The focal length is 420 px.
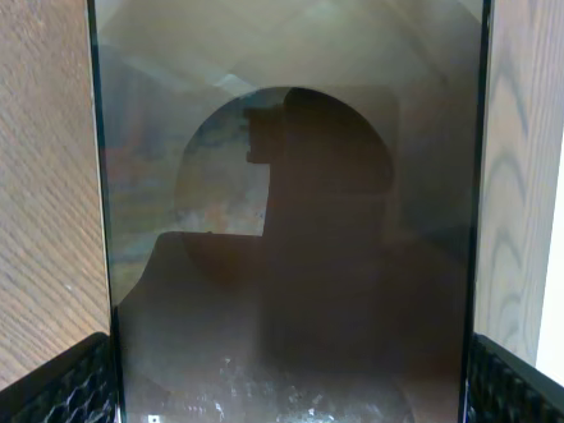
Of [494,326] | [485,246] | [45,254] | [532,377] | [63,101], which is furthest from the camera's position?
[494,326]

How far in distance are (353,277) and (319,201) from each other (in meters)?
0.02

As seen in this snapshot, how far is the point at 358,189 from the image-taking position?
0.08 m

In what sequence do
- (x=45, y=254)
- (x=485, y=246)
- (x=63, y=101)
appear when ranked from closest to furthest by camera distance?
(x=63, y=101) < (x=45, y=254) < (x=485, y=246)

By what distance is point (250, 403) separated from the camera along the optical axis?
0.298 feet

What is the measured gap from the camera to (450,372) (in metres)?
0.09

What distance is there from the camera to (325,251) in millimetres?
85

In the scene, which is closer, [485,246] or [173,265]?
[173,265]

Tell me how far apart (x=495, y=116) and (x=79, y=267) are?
0.33 meters

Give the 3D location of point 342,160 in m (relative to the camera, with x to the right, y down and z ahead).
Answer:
(0.012, -0.010, 0.082)

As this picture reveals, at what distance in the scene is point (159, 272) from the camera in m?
0.09

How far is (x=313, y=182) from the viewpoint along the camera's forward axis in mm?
83

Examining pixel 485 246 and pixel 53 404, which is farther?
pixel 485 246

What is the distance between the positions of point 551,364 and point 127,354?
33.17 inches

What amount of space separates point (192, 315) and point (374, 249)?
0.04 metres

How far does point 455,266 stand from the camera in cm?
8.6

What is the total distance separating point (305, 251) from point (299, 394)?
1.28 inches

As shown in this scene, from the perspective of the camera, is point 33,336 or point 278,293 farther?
point 33,336

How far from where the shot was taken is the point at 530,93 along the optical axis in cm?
36.5

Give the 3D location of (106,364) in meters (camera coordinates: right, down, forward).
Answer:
(-0.038, 0.034, 0.091)

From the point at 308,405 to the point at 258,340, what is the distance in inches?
0.74

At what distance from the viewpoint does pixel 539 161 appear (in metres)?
0.43

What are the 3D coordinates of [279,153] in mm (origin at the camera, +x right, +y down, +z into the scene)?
(0, -11, 82)
